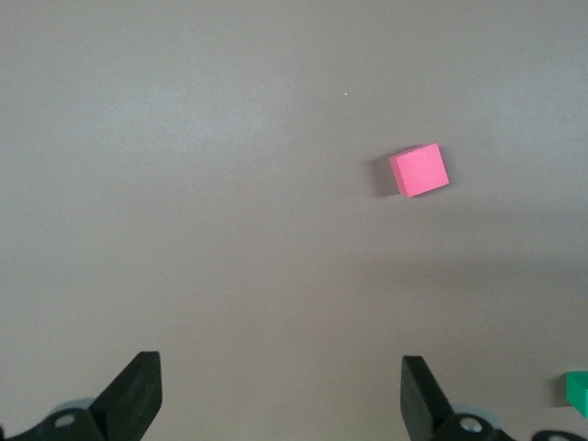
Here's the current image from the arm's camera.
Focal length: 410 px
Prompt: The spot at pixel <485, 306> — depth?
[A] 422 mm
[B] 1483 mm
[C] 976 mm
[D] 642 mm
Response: [D]

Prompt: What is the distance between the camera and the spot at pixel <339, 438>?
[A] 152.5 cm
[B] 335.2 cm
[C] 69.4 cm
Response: [C]

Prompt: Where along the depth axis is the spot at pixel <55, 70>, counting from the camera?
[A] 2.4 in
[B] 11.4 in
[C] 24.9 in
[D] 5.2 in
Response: [C]

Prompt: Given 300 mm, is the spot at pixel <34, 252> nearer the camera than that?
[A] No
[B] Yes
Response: [A]

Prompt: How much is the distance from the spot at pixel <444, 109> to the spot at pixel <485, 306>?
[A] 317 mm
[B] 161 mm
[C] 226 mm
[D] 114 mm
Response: [A]

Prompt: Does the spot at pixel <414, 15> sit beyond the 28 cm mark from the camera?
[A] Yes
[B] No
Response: [A]

